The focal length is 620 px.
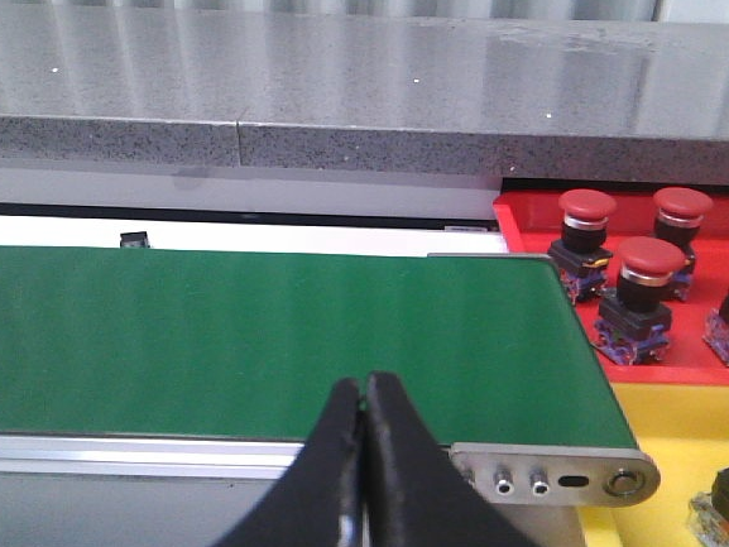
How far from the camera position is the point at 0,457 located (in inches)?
9.90

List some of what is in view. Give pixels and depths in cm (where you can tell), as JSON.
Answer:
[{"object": "green conveyor belt", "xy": [253, 340], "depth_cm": 30.2}, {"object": "red tray", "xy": [531, 239]}, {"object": "yellow tray", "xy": [671, 421], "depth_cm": 33.8}]

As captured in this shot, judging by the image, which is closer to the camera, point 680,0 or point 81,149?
point 81,149

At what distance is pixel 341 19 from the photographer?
963 mm

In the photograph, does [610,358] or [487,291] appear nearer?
[487,291]

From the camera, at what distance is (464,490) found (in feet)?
0.253

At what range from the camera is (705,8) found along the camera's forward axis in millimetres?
1028

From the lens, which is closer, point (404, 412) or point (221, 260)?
point (404, 412)

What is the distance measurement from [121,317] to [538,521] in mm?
217

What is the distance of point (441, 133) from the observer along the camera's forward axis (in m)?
0.495

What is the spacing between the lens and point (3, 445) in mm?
249

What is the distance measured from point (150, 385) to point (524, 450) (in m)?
0.159

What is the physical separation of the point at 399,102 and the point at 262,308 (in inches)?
11.97

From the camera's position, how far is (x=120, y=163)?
540 millimetres

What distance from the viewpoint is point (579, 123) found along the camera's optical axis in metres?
0.516

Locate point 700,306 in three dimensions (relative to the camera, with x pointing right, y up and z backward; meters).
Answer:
(0.239, -0.023, -0.448)

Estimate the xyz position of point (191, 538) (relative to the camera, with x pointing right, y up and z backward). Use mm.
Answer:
(-75, -115, -277)

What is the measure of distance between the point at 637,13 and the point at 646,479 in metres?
1.059
